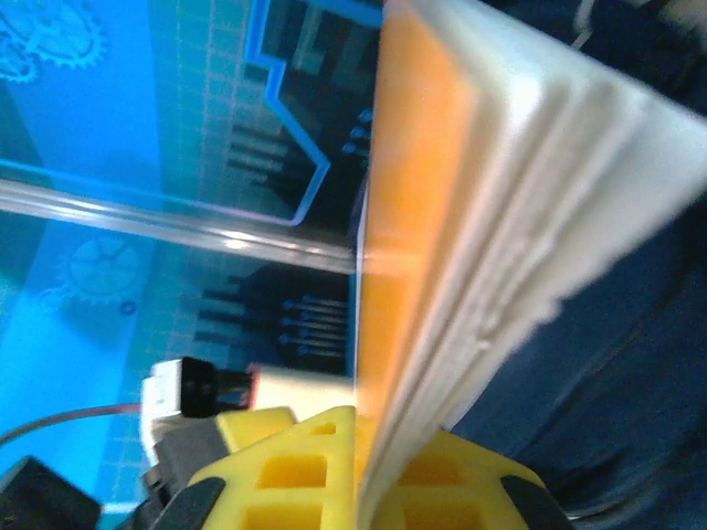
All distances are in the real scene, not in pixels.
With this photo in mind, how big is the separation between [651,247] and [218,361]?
2.456 ft

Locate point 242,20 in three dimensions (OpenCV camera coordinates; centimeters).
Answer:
(-12.5, -27.6, 47.5)

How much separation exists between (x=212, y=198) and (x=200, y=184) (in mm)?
44

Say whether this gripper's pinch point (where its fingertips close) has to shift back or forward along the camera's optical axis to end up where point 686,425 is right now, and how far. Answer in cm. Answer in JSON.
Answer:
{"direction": "forward", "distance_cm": 11.7}

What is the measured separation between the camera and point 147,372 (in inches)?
30.44

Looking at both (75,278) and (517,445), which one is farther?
(75,278)

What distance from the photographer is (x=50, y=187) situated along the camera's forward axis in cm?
79.8

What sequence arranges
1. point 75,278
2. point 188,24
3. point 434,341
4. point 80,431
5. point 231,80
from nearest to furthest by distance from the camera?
point 434,341 < point 188,24 < point 231,80 < point 80,431 < point 75,278

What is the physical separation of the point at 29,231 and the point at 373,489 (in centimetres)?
93.6

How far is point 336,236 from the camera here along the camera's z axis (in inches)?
36.01

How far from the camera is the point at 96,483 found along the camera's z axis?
68.8cm

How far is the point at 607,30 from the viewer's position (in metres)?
0.30

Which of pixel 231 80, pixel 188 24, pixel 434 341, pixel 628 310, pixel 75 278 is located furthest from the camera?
pixel 75 278

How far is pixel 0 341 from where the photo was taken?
69.9 cm

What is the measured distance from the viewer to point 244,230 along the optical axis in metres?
0.90

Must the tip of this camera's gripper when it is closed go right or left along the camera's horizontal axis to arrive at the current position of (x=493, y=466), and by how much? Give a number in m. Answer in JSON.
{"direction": "right", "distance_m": 0.019}

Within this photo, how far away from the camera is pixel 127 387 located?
75.4 centimetres

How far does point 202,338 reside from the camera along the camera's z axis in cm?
82.7

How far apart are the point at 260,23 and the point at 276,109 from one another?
12.8cm

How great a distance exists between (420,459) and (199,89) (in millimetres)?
608

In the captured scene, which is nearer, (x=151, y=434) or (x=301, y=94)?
(x=151, y=434)

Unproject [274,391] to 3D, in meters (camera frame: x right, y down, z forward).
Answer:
(-0.110, 0.167, 0.592)

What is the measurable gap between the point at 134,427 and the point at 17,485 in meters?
0.55

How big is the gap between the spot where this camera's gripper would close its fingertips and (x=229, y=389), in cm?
54.9

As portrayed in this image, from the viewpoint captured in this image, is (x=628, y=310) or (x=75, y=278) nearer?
(x=628, y=310)

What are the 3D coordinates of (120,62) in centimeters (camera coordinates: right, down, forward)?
(-29.4, -26.0, 53.7)

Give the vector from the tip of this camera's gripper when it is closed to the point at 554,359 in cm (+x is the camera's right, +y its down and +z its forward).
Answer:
(11.8, 1.9, 16.4)
